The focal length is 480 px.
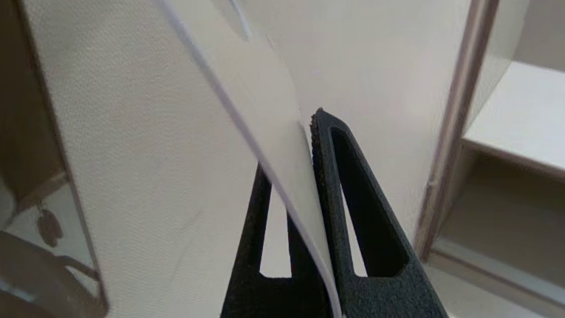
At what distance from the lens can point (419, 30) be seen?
595mm

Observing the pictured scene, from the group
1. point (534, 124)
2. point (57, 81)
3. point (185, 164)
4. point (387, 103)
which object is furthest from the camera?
point (534, 124)

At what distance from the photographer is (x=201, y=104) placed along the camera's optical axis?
250 millimetres

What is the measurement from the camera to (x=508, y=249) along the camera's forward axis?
48.98 inches

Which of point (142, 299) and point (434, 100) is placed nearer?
point (142, 299)

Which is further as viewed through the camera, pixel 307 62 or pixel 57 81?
pixel 307 62

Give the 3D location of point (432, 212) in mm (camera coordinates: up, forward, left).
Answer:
(-122, 1132, -348)

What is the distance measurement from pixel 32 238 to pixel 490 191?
1.396m

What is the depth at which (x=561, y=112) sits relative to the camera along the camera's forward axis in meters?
1.147

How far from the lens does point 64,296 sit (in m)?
0.207

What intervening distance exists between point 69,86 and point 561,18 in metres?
1.386

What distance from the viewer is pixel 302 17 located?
1.072ft

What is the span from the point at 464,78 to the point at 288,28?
71.1 cm

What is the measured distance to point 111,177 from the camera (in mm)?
211

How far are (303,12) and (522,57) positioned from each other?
48.32 inches

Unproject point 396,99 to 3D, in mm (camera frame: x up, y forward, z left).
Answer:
(74, 601, -142)

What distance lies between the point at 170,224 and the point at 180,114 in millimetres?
62

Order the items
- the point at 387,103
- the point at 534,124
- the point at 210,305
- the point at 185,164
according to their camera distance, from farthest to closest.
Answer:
the point at 534,124
the point at 387,103
the point at 210,305
the point at 185,164

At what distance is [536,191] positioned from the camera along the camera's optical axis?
4.627 ft

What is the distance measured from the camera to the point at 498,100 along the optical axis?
117.0 centimetres

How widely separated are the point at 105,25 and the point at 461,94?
87.8 cm

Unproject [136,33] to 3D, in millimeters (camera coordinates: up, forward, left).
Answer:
(52, 196, 60)

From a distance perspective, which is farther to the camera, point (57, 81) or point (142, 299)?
point (142, 299)
